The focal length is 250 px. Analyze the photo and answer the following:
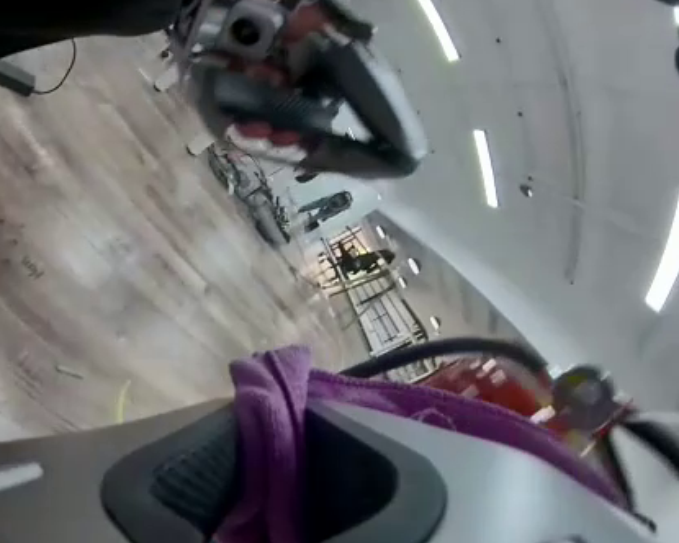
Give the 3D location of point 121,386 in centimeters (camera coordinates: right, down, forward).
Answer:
(-30.0, 16.8, 24.3)

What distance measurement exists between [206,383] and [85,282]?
0.298 m

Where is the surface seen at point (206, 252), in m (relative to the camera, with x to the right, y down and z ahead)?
(-0.405, -0.062, 0.688)

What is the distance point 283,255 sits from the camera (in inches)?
66.57

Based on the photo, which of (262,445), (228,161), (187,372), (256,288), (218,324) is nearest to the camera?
(262,445)

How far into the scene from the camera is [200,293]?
0.556m

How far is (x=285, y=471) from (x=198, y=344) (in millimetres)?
480

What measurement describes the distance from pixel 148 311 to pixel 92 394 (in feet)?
0.638

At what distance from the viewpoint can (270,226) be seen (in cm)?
144.8

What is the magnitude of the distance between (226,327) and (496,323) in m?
4.420

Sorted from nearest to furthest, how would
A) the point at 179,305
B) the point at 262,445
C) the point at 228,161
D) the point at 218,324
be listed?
the point at 262,445
the point at 179,305
the point at 218,324
the point at 228,161

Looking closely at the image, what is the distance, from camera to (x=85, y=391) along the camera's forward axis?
0.188 metres

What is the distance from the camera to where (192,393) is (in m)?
0.369

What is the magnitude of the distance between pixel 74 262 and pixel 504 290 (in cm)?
473.1

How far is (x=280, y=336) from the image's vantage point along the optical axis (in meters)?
0.919

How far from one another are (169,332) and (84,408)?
8.78 inches

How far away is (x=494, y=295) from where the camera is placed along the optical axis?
12.675 feet

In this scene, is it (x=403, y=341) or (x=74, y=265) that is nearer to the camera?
(x=74, y=265)

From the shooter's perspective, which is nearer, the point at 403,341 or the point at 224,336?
the point at 224,336

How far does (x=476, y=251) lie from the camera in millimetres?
4571

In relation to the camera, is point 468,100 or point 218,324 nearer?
point 218,324

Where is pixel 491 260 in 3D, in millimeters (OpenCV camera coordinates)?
(2720, -198, 4293)

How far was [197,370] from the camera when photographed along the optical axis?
0.414 m
